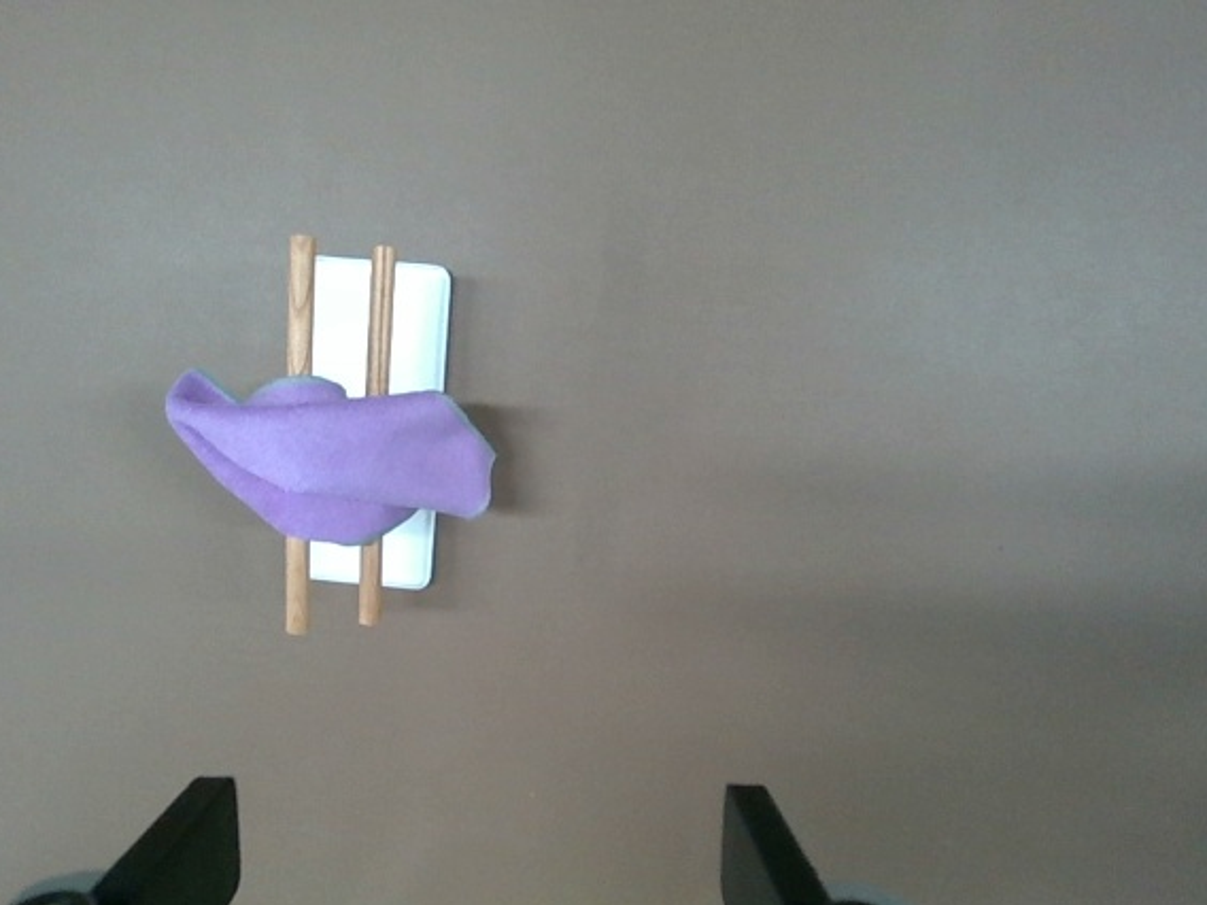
I'm about to grab the purple towel. How wide is it?
1: 277 mm
2: 160 mm
3: 53 mm
4: 92 mm

4

Work out how long the purple towel is.
1: 117 mm
2: 188 mm

2

How far is the purple towel from me, looking through this camera?
1: 482 mm
2: 326 mm
3: 221 mm

1

